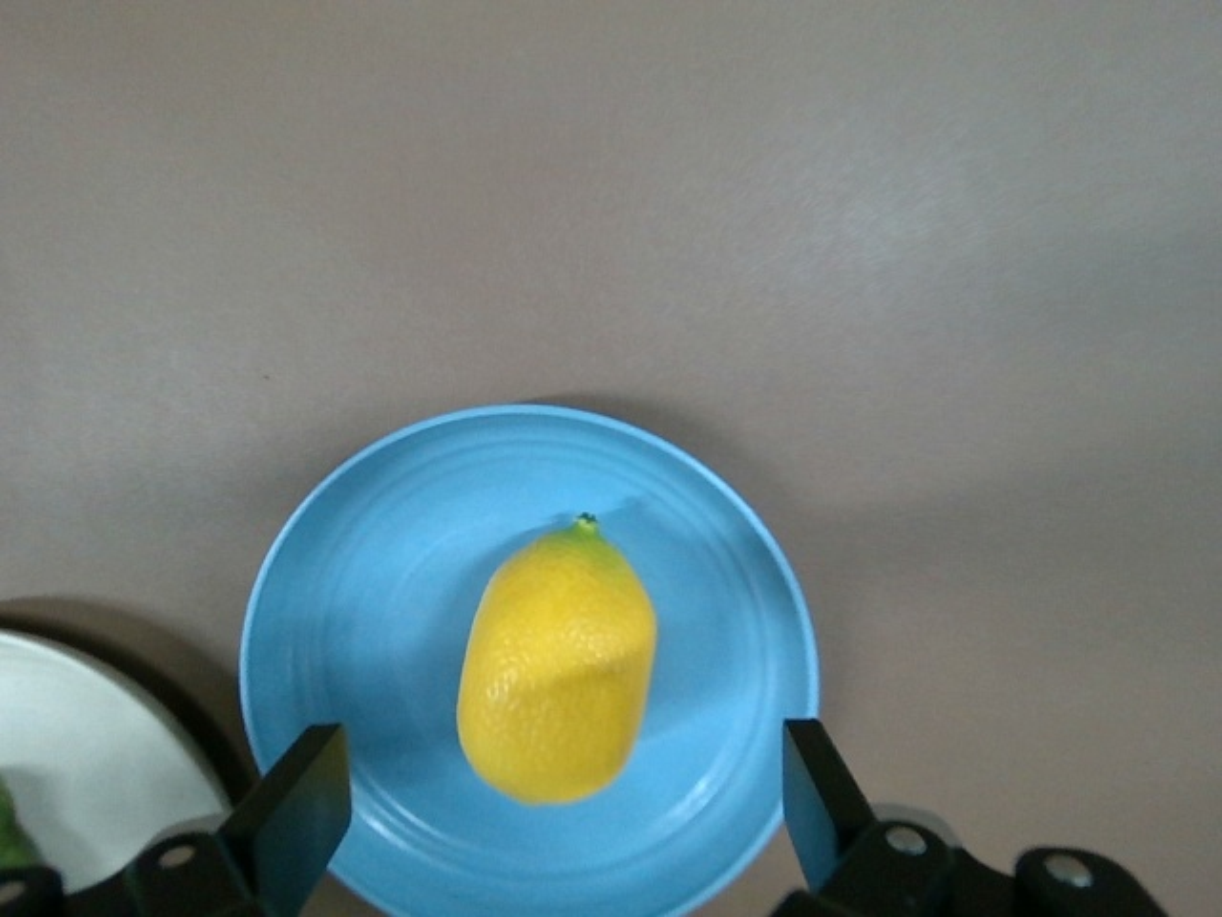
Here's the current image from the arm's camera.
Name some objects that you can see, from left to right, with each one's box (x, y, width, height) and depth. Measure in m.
1. white plate: [0, 632, 229, 260]; 0.269 m
2. blue plate: [241, 405, 576, 512]; 0.262 m
3. yellow lemon: [456, 514, 201, 290]; 0.211 m

